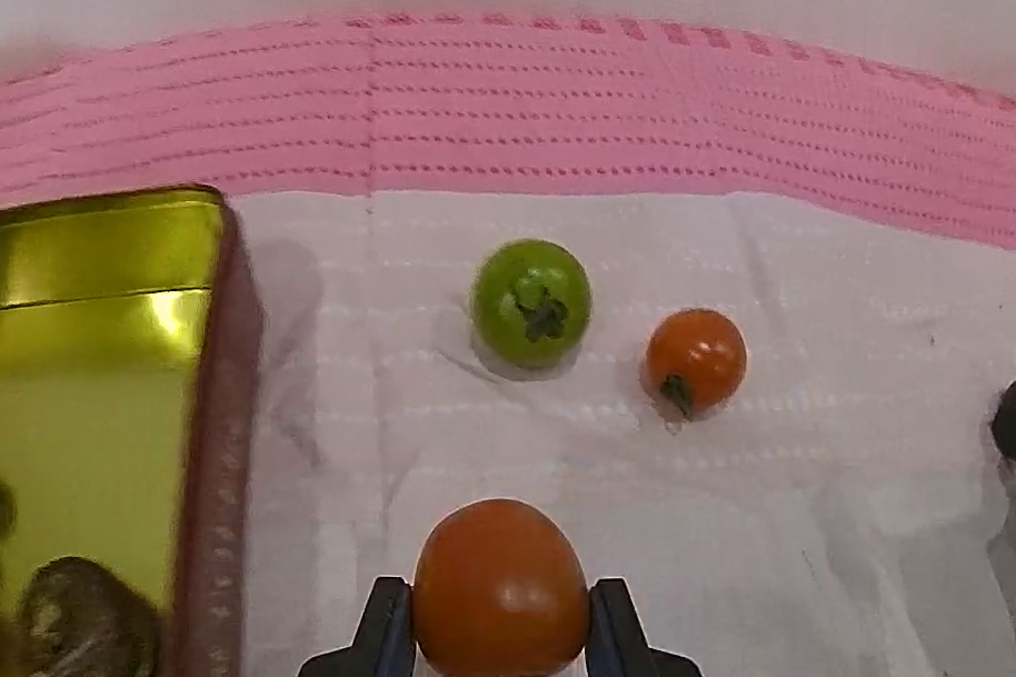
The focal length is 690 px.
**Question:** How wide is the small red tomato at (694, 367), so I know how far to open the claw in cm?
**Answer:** 3.1 cm

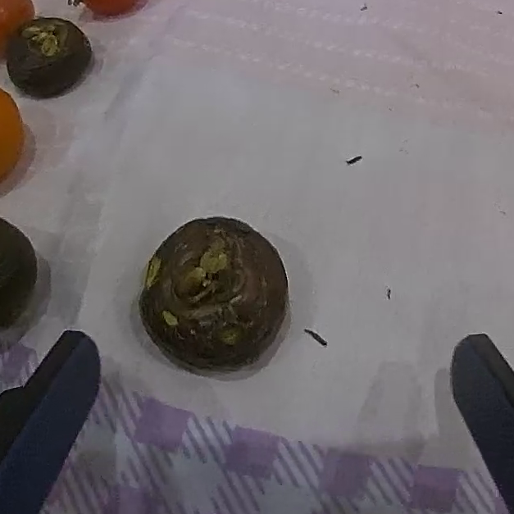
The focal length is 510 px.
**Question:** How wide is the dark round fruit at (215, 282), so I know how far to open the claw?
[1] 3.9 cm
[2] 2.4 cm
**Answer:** [1] 3.9 cm

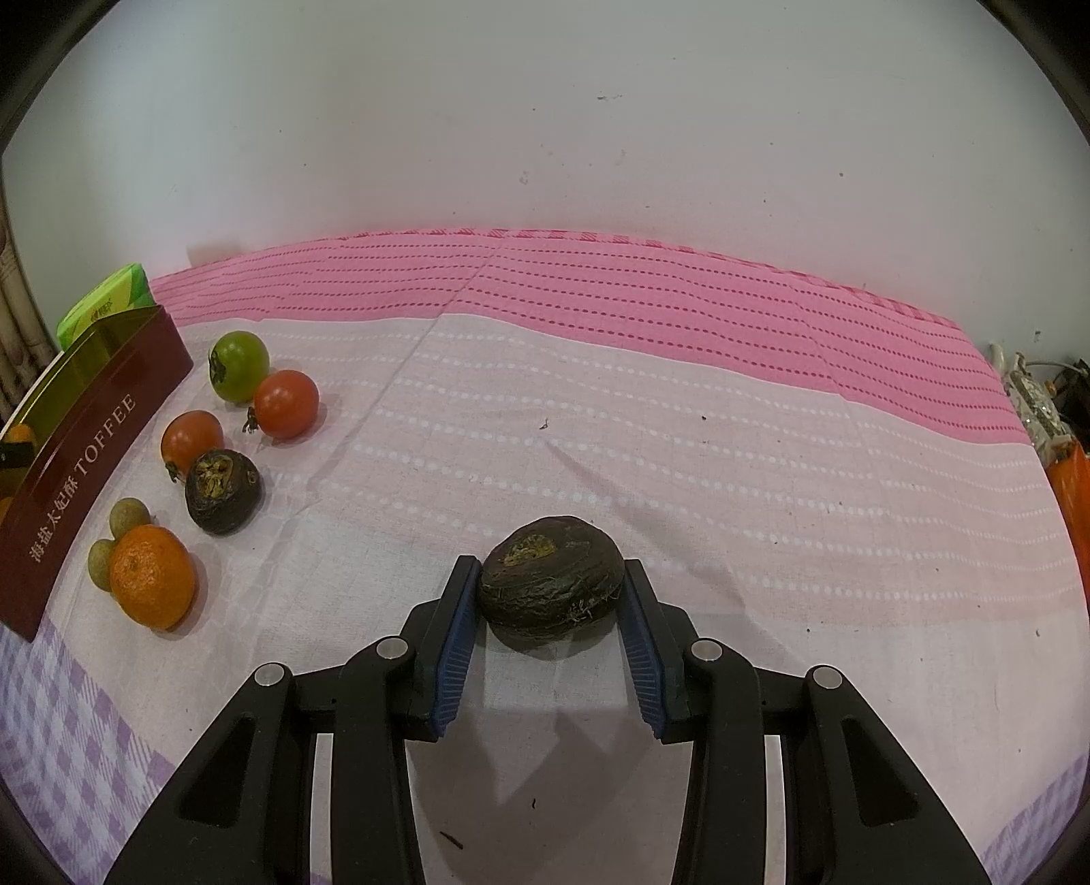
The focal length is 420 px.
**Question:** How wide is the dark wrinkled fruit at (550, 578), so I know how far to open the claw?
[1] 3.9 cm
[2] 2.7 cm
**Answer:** [1] 3.9 cm

